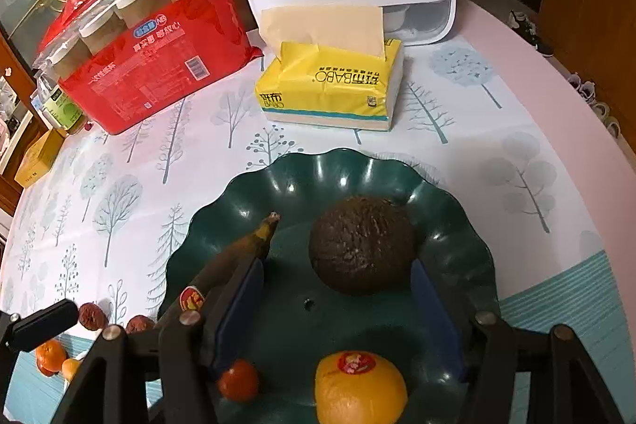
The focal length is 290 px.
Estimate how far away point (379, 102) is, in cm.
23.1
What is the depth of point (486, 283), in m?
0.15
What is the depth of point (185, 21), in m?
0.28
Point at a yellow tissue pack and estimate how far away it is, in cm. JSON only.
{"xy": [330, 87], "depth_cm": 23.9}
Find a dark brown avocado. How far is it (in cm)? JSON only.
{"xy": [362, 242], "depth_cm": 15.0}
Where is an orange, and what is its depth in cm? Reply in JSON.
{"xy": [359, 395], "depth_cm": 11.2}
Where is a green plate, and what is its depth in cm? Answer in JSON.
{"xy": [453, 232], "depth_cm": 17.9}
